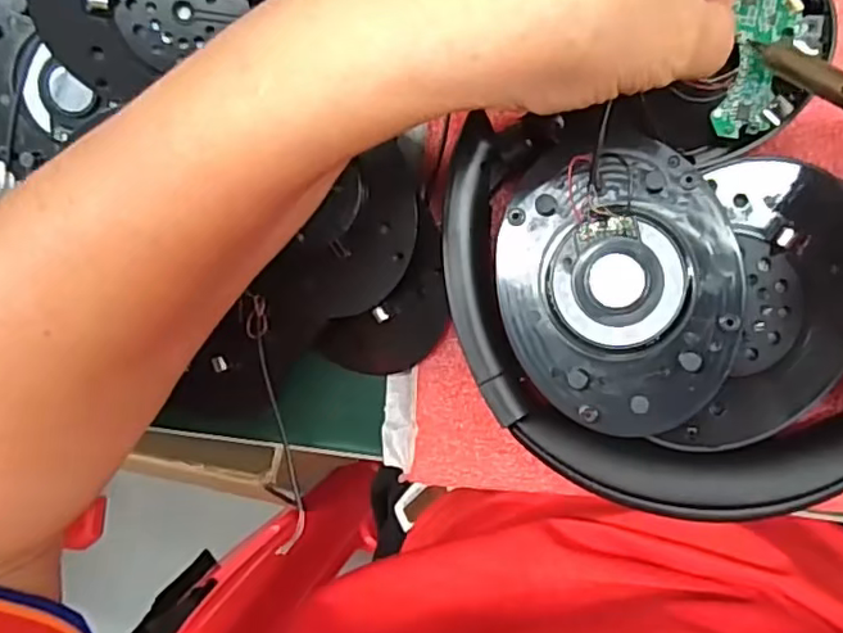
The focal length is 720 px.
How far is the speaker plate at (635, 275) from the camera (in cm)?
21.6
